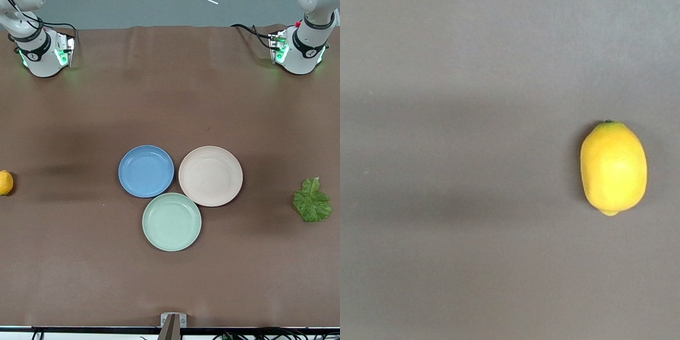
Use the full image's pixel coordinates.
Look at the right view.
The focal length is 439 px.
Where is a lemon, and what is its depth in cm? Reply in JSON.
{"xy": [614, 166], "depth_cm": 38.4}
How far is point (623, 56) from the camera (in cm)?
41.6
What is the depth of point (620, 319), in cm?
50.6
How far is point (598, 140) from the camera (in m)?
0.392
